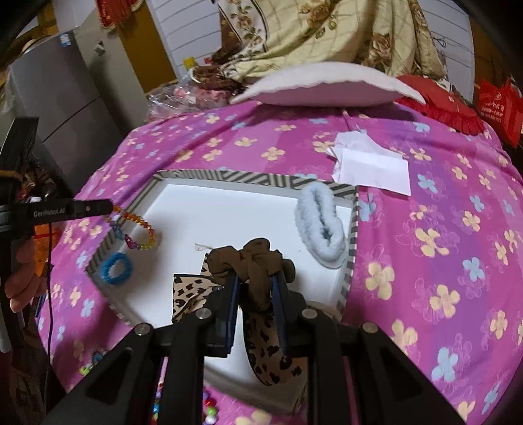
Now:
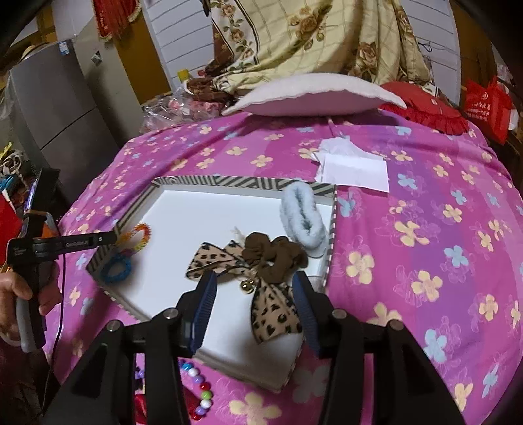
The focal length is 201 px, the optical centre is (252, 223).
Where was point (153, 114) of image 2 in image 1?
[158, 102]
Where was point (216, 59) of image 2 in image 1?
[224, 46]
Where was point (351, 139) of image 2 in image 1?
[368, 133]
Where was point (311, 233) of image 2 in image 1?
[331, 243]
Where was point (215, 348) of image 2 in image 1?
[224, 364]
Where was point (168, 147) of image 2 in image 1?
[173, 137]
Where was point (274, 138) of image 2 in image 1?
[285, 129]
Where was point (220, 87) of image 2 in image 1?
[227, 75]
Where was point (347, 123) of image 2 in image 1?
[363, 116]
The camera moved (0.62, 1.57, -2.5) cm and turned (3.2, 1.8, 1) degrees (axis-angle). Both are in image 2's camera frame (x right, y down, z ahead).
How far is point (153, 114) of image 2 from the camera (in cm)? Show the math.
Match in image 1: (158, 102)
Lens distortion: too large to triangulate
Estimated depth ≈ 73.1 cm
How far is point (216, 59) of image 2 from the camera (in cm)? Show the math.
Match in image 1: (224, 46)
Lens distortion: too large to triangulate
Estimated depth ≈ 69.9 cm
